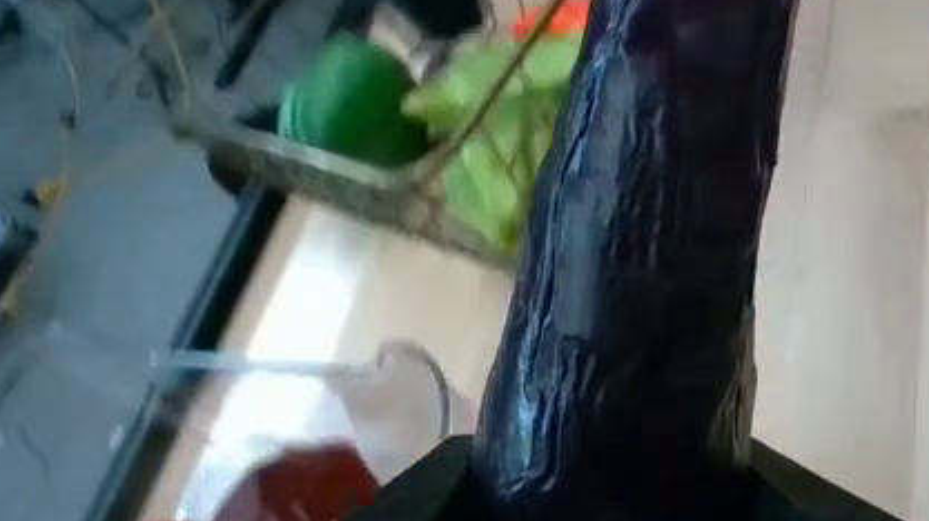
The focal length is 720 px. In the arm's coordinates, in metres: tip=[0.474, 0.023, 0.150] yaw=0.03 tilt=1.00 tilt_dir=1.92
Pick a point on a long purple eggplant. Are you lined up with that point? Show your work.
Long purple eggplant: pixel (636, 270)
Spot straight below the gripper: (608, 468)
Offset right in the picture ≈ 0.017 m
Offset up in the picture ≈ 0.006 m
Picture right, in the arm's axes = (cos(yaw), sin(yaw)) = (cos(0.03), sin(0.03)) = (1.000, 0.030)
Picture up, in the arm's axes = (-sin(yaw), cos(yaw)) = (-0.030, 1.000)
Move = offset right × picture right + offset up × picture up = 0.017 × (1.000, 0.030) + 0.006 × (-0.030, 1.000) = (0.017, 0.007) m
Goal = tip + move = (0.474, 0.023) + (0.017, 0.007) = (0.491, 0.030) m
Length of the move = √(0.017² + 0.007²) = 0.018 m
Lined up (within 0.02 m)? 0.018 < 0.02, so yes
